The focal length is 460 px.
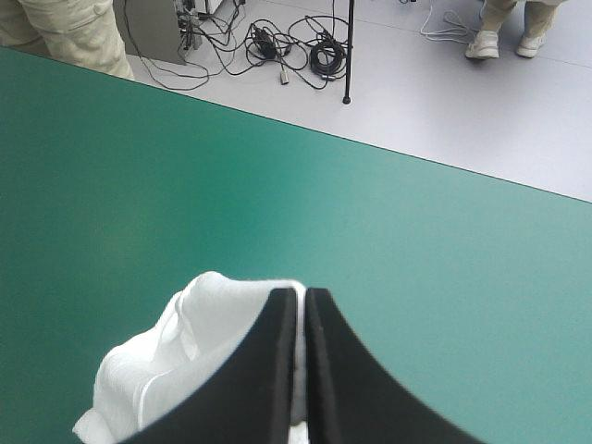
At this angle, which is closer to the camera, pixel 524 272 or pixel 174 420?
pixel 174 420

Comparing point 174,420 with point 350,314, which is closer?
point 174,420

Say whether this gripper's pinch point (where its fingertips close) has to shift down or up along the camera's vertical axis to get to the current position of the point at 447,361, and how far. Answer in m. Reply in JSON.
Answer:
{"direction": "down", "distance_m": 0.129}

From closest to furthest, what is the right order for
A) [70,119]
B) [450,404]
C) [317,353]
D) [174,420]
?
[174,420] → [317,353] → [450,404] → [70,119]

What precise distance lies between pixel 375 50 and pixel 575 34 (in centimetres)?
92.7

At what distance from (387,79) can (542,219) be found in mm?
1527

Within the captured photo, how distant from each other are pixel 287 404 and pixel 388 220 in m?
0.511

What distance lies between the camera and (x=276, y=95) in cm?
193.8

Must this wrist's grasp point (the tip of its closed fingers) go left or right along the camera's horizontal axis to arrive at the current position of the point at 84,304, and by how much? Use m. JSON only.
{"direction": "left", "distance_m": 0.226}

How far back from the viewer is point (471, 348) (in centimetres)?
47.1

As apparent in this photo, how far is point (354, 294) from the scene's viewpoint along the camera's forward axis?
0.506 meters

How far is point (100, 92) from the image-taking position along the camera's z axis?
0.706m

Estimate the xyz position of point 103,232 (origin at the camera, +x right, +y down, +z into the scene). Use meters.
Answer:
(-0.229, 0.038, 0.550)

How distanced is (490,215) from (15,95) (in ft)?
2.303

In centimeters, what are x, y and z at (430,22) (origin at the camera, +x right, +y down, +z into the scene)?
(66.7, -87.5, 226.1)

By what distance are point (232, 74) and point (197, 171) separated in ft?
4.965

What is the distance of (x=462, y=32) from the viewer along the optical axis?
2.205 metres

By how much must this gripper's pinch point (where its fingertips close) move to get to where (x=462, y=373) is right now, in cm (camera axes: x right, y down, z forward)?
(16.5, 13.8, 33.3)

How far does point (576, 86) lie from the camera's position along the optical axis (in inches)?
77.29

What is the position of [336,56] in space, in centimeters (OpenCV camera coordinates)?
(18.7, -64.9, 206.6)

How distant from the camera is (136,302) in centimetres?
49.6

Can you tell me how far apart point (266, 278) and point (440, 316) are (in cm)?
19.3

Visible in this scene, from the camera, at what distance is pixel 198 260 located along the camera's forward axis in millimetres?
530

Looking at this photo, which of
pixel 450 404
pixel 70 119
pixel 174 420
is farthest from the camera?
pixel 70 119

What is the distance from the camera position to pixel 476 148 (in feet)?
5.698

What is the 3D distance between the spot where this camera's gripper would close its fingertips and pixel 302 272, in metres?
0.403

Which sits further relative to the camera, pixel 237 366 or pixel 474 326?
pixel 474 326
